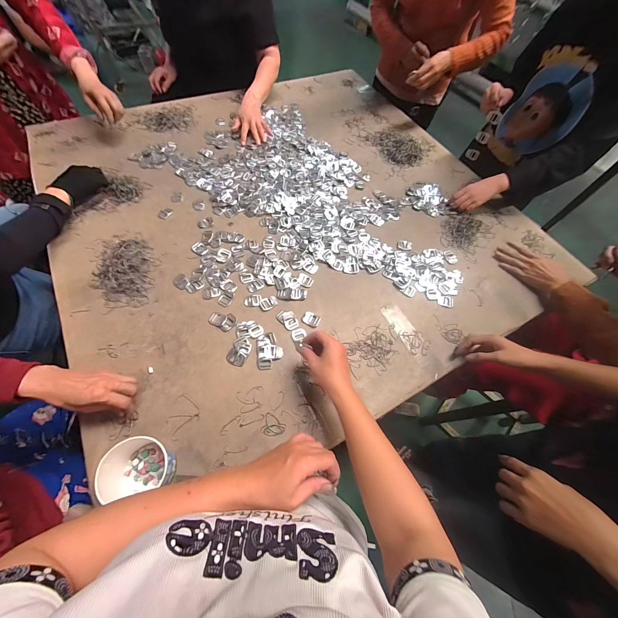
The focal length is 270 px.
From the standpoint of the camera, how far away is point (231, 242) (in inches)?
27.04

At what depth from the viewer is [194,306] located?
0.601m

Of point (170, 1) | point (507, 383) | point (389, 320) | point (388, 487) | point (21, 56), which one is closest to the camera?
point (388, 487)

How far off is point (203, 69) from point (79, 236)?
2.493 feet

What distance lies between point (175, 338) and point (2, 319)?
0.405 m

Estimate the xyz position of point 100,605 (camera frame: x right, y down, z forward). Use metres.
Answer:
(-0.135, 0.193, 0.176)

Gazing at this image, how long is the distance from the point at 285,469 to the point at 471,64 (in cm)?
126.3

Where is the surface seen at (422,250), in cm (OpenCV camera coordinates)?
(30.2, -15.7, 71.8)

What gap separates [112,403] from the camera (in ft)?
1.400

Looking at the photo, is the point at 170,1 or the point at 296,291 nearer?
the point at 296,291

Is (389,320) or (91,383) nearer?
(91,383)

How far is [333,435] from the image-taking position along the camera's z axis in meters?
0.490

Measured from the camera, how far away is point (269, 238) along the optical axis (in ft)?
2.312

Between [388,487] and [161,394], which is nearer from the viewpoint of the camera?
[388,487]

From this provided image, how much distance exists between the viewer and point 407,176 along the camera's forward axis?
85.8 centimetres

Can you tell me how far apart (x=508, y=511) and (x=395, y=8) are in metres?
1.469

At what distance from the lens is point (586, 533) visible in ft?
0.983

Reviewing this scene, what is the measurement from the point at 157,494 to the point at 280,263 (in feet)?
1.628

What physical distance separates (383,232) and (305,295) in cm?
30.0

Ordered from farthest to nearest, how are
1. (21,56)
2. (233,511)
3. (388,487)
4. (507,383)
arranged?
(21,56) > (507,383) > (388,487) > (233,511)

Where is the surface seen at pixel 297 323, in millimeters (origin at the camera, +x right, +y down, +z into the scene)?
(-25, 33, 592)

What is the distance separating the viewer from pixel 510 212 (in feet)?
2.646

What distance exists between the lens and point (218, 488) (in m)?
0.305
